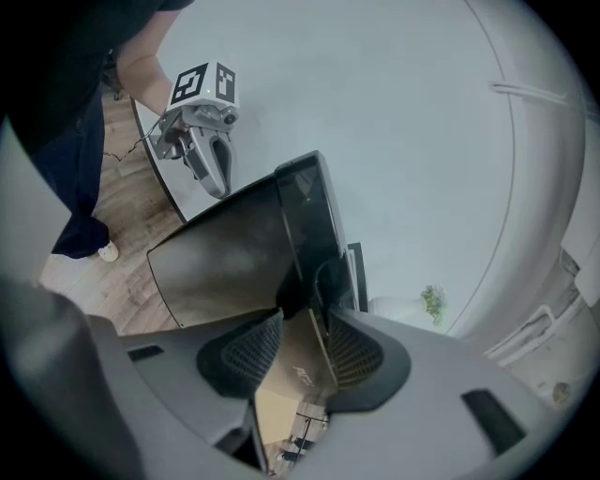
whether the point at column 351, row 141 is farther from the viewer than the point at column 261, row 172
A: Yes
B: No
B
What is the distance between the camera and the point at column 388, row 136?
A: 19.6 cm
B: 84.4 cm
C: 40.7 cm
C
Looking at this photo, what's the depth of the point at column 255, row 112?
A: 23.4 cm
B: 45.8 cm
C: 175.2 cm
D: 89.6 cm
B
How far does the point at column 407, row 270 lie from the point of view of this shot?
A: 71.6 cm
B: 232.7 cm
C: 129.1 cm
A
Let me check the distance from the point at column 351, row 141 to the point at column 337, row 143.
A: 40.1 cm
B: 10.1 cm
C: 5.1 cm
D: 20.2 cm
C
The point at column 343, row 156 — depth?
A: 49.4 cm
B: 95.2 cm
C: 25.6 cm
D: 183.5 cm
A
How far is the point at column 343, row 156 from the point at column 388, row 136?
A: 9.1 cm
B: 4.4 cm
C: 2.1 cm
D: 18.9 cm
D
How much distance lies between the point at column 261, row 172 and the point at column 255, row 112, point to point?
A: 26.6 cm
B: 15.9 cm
A
